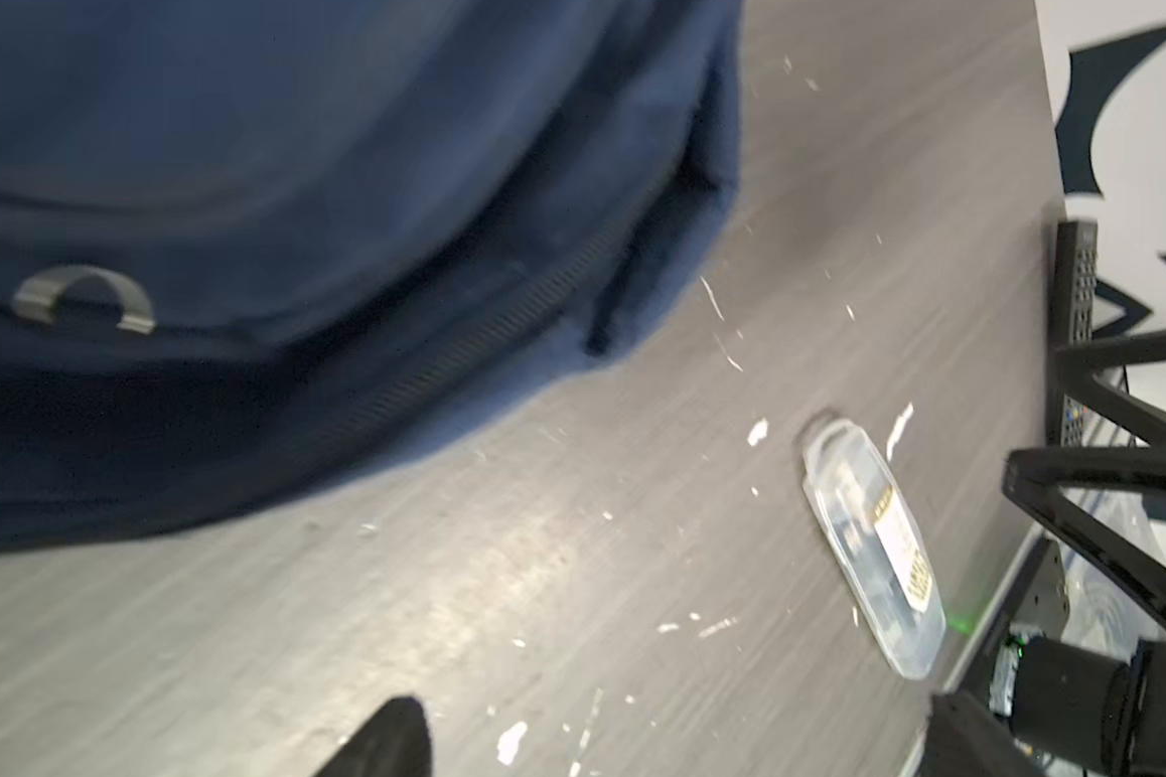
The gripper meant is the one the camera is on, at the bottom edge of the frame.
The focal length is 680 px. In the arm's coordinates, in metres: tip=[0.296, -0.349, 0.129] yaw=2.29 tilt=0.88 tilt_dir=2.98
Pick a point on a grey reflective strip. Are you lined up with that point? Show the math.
Grey reflective strip: pixel (45, 286)
Going straight down, the gripper lands at: (377, 585)
Error right in the picture ≈ -0.066 m
Error up in the picture ≈ 0.064 m
Picture right, in the arm's axes = (cos(yaw), sin(yaw)) = (cos(2.29), sin(2.29)) = (-0.659, 0.752)
Picture up, in the arm's axes = (-sin(yaw), cos(yaw)) = (-0.752, -0.659)
Move = error right × picture right + error up × picture up = -0.066 × (-0.659, 0.752) + 0.064 × (-0.752, -0.659) = (-0.005, -0.092) m
New position = tip + move = (0.296, -0.349) + (-0.005, -0.092) = (0.291, -0.441) m
Distance to move = √((-0.005)² + (-0.092)²) = 0.092 m
Lined up (within 0.02 m)? 0.092 ≥ 0.02, so no
